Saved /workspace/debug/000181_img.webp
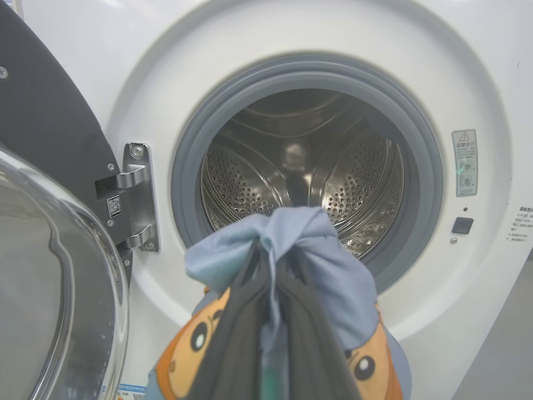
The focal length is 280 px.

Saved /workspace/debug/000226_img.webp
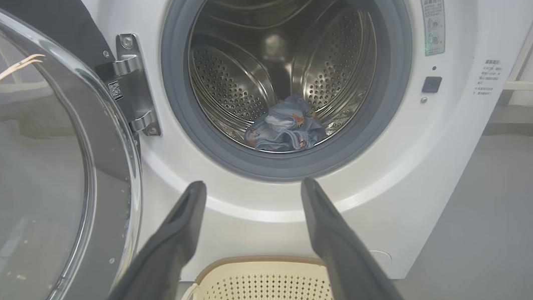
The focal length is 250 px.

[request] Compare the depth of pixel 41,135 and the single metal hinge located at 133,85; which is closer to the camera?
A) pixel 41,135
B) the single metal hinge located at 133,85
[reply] A) pixel 41,135
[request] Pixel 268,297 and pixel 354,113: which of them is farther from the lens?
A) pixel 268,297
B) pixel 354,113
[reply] A) pixel 268,297
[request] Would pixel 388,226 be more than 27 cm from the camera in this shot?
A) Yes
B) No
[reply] A) Yes
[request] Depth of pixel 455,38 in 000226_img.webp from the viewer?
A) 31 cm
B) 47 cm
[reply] A) 31 cm
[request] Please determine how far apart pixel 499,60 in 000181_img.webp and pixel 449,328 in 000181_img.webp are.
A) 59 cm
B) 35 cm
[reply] B) 35 cm
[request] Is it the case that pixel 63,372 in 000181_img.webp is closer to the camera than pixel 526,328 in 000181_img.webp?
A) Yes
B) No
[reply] A) Yes
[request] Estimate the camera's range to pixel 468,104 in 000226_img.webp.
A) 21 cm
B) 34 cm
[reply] B) 34 cm
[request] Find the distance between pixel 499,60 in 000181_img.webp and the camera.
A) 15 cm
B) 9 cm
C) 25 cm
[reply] C) 25 cm
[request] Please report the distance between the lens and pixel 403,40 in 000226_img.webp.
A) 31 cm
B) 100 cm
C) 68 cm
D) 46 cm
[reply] A) 31 cm
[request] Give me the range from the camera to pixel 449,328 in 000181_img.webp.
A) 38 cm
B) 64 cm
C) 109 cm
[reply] A) 38 cm
